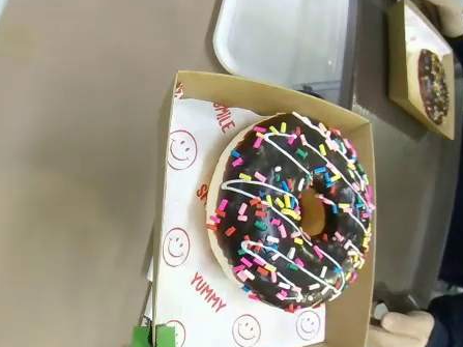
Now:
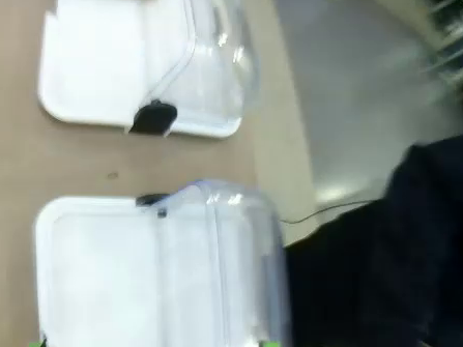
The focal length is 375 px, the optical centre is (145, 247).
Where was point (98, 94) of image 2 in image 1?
[256, 55]
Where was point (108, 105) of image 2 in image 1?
[261, 68]
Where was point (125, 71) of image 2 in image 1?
[282, 42]
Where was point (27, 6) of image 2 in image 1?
out of view
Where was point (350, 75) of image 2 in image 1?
hidden
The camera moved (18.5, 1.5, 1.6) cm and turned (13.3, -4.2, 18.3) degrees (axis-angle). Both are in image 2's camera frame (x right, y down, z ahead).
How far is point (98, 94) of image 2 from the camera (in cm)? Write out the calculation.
Match in image 1: (256, 55)
Lens distortion: too large to triangulate
Estimated depth: about 50.1 cm
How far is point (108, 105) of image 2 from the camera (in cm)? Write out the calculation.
Match in image 1: (261, 68)
Lens distortion: too large to triangulate
Estimated depth: about 50.2 cm
